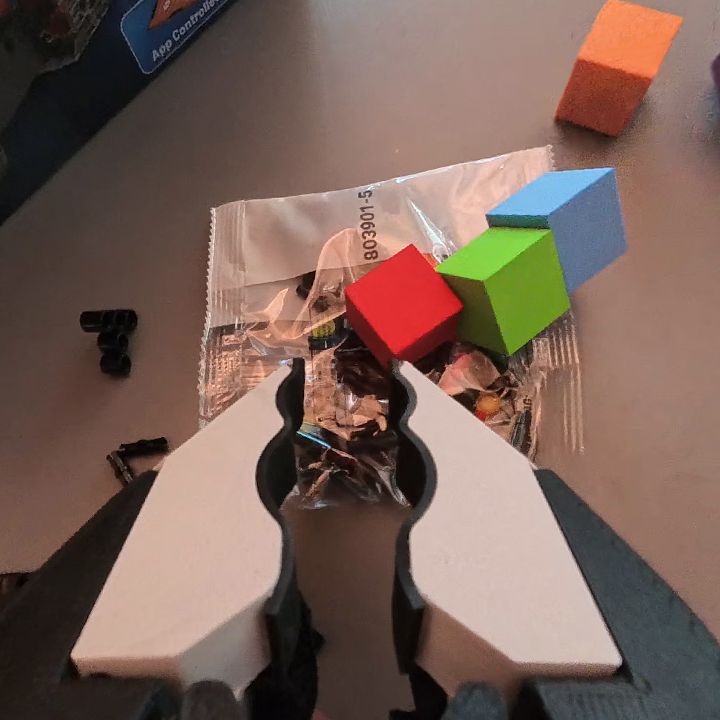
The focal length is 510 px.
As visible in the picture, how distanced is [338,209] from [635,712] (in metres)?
0.173

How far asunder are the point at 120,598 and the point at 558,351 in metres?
0.153

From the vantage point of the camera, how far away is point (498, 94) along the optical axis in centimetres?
21.3

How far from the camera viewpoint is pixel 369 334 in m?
0.157

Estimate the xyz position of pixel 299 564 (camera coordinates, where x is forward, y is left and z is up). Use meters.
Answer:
(0.161, 0.020, -0.068)

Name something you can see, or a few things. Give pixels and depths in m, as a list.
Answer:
- orange cube (615, 66): 0.179 m
- red cube (401, 305): 0.151 m
- light blue cube (582, 224): 0.149 m
- green cube (506, 297): 0.142 m

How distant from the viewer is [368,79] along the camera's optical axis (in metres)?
0.222

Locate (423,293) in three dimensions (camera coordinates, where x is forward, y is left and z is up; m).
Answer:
(0.152, -0.018, 0.018)

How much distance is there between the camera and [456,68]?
0.219m

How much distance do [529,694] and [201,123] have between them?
0.762 feet

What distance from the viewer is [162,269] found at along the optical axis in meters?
0.204

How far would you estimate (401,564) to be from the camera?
0.239ft

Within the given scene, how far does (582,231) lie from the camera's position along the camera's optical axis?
0.489 ft

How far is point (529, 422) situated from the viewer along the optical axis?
164mm

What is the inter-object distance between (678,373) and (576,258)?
5.7 centimetres
